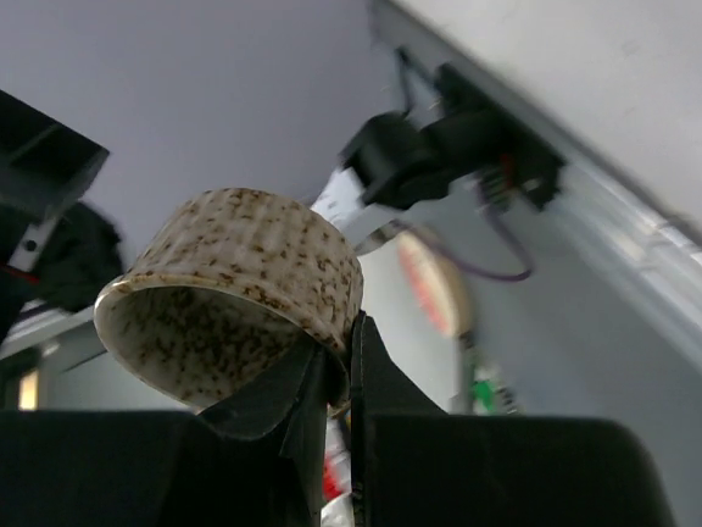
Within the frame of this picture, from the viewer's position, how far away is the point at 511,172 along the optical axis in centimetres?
47.8

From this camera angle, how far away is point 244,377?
0.159 metres

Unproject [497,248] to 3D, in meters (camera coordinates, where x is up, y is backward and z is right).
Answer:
(0.019, -0.606, 0.187)

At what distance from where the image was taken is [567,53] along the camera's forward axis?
1.148 ft

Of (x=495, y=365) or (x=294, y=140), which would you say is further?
(x=495, y=365)

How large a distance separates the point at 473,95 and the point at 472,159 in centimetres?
7.3

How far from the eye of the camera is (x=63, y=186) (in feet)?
0.626

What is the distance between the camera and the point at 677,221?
1.055ft

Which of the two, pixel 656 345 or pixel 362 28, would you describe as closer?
pixel 656 345

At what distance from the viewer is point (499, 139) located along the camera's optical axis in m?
0.459

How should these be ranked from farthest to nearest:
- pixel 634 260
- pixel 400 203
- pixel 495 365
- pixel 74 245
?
1. pixel 495 365
2. pixel 400 203
3. pixel 634 260
4. pixel 74 245

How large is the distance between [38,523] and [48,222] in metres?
0.162

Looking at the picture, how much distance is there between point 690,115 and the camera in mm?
277

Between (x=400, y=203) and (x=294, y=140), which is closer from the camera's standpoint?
(x=400, y=203)

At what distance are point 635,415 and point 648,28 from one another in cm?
35.9

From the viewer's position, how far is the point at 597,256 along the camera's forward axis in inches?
16.36

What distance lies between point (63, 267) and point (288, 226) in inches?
11.05

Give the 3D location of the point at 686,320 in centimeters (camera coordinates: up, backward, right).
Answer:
(-4.2, -34.6, 24.8)

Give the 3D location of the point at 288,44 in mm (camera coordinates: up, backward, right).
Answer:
(297, -648, -85)

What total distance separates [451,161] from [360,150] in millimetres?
88

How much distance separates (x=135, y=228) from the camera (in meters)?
0.763

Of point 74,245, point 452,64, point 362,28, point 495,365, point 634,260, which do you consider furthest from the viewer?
point 495,365

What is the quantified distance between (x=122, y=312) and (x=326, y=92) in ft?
2.121
